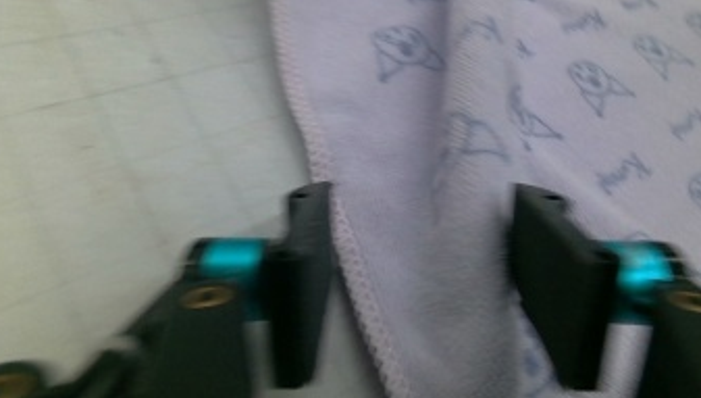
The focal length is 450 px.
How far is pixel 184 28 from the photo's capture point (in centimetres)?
14.2

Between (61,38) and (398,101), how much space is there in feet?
0.314

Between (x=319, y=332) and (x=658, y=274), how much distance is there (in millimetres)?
57

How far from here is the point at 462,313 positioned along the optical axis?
0.091 metres

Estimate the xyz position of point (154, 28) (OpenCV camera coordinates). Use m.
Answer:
(-0.059, -0.051, 0.139)

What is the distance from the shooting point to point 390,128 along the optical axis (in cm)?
12.3

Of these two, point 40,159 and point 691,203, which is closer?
point 40,159

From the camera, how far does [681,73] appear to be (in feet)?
0.639

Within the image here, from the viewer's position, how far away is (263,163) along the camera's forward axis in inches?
4.81

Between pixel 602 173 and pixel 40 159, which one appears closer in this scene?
pixel 40 159

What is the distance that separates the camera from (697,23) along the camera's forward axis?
0.736 feet

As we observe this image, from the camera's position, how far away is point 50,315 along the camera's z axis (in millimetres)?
93

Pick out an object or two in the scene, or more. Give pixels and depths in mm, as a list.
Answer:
- shirt (564, 84): 168 mm

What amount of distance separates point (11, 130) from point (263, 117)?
0.194ft

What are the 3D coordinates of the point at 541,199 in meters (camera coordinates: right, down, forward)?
(0.039, 0.000, 0.091)

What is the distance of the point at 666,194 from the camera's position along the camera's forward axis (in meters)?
0.149

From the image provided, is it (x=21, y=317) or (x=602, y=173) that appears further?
(x=602, y=173)

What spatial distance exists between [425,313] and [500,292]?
0.017 metres
